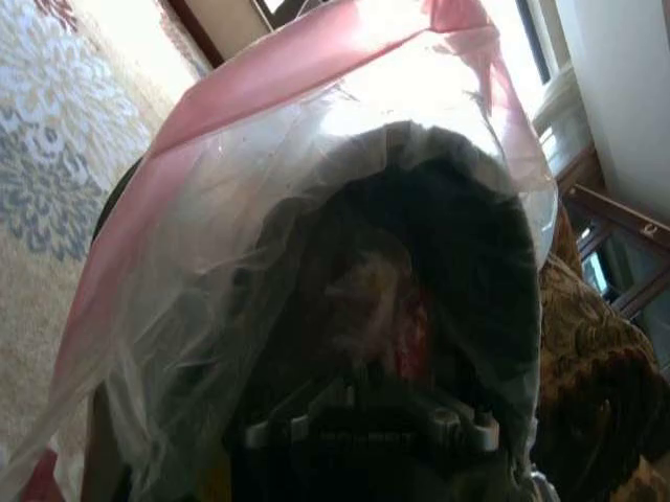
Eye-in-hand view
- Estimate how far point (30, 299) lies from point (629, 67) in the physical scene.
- 3.20 m.
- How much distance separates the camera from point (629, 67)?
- 2.31 m.
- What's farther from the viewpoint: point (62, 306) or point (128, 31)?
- Point (128, 31).
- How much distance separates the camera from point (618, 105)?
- 2.58 m.
